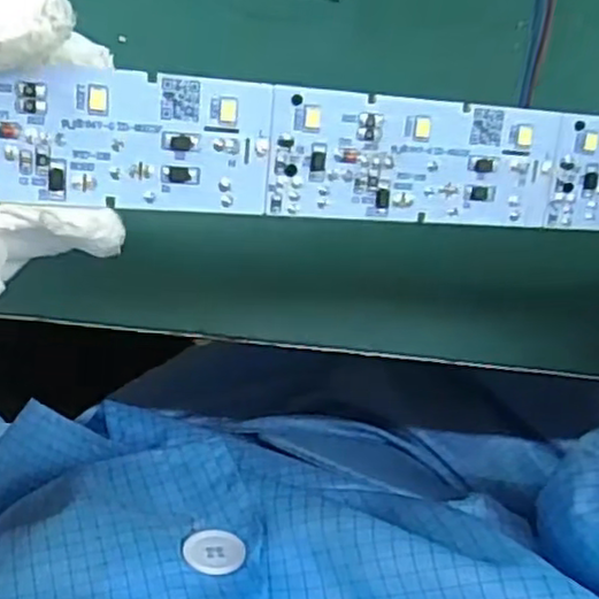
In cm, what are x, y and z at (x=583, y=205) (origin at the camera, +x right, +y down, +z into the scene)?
(6.2, -2.0, 17.4)

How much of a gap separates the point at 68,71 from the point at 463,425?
1.086 feet

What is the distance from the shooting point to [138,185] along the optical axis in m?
0.14

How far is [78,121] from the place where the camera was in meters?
0.13

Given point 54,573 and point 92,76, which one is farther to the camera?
point 54,573

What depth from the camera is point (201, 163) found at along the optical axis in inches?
5.57

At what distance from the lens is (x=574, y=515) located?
252 mm

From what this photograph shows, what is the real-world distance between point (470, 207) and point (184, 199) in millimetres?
62

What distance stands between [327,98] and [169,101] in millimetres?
31

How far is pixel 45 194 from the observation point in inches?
5.20

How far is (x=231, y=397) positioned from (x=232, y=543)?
190 mm

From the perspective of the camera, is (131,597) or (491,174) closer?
(491,174)

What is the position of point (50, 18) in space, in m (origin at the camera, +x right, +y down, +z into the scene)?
(-0.040, -0.044, 0.119)

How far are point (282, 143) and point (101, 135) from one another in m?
0.03

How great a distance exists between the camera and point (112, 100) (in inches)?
5.25

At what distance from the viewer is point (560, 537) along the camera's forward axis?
10.12 inches

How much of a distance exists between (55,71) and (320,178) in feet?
0.17

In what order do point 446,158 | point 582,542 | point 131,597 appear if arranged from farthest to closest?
point 582,542 → point 131,597 → point 446,158

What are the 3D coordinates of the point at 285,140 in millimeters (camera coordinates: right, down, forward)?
(-3, -30, 146)

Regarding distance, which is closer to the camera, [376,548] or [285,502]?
[376,548]

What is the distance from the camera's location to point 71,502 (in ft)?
0.80

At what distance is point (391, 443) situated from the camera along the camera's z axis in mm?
390

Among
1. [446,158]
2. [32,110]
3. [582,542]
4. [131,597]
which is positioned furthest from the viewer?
[582,542]
